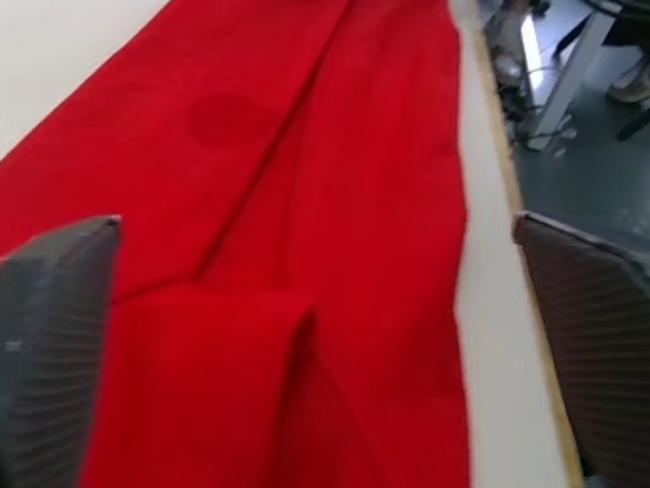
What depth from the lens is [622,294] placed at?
0.260ft

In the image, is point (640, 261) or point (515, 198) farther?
point (515, 198)

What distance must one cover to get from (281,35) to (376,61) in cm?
4.9

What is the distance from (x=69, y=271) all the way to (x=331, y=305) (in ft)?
0.45

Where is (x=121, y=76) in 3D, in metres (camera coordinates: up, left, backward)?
(0.074, 0.090, -0.277)

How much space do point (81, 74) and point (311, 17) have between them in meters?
0.12

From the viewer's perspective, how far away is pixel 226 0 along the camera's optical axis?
34.0cm

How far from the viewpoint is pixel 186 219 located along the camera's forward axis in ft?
0.72

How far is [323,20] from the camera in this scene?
33.4 centimetres

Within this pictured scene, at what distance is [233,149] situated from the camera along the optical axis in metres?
0.25

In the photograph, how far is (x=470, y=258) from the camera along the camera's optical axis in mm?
245

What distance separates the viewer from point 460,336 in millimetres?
217

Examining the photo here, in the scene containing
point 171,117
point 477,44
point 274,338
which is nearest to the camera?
point 274,338

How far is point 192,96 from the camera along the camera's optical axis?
27.2cm

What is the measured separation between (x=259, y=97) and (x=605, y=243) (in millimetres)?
212

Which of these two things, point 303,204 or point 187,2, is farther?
point 187,2

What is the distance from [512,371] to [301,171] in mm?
100

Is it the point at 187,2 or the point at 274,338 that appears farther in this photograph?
the point at 187,2

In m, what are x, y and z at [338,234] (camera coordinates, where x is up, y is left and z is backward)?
(0.003, -0.004, -0.231)

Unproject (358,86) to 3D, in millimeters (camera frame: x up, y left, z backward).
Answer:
(72, -15, -297)

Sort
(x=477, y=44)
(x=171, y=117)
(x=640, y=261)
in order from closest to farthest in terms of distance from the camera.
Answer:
(x=640, y=261) < (x=171, y=117) < (x=477, y=44)

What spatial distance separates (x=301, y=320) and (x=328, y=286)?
20mm

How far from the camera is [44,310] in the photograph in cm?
6.8
